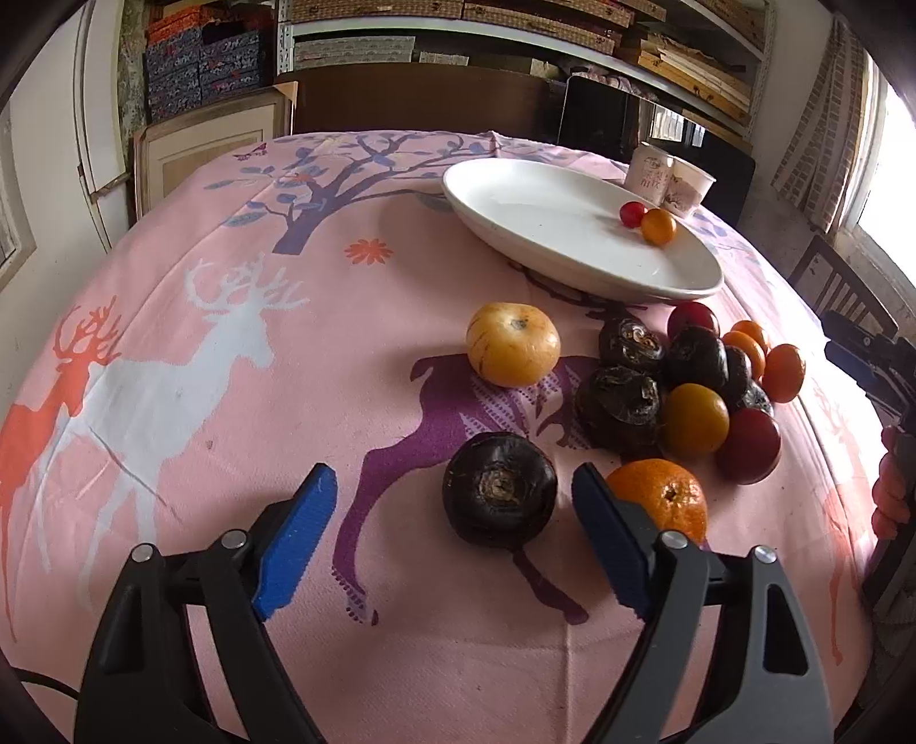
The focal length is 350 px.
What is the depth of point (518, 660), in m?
0.090
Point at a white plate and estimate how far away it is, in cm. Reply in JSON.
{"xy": [544, 228], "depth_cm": 27.2}
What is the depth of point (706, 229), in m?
0.392
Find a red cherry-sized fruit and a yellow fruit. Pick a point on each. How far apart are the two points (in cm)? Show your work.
Red cherry-sized fruit: pixel (631, 213), depth ~ 30.1 cm
Yellow fruit: pixel (512, 343), depth ~ 14.5 cm
Difference in the image plane ~ 22.2 cm
Depth difference = 30.1 - 14.5 = 15.6 cm
Distance = sqrt(difference in the image plane**2 + depth difference**2) = sqrt(22.2**2 + 15.6**2) = 27.1 cm
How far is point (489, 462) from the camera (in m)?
0.117
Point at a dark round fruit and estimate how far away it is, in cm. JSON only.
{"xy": [500, 497], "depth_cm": 11.1}
